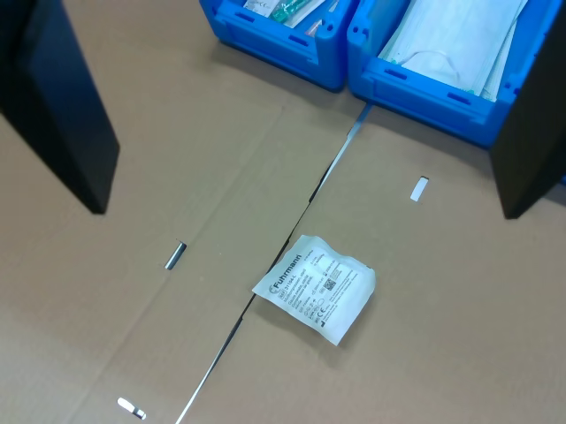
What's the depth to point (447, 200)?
50.6 cm.

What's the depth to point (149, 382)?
45.0 cm.

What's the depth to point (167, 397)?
44.5 cm.

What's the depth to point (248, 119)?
55.3 cm.

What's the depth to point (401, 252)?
48.6 cm.

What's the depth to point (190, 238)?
50.2 cm.

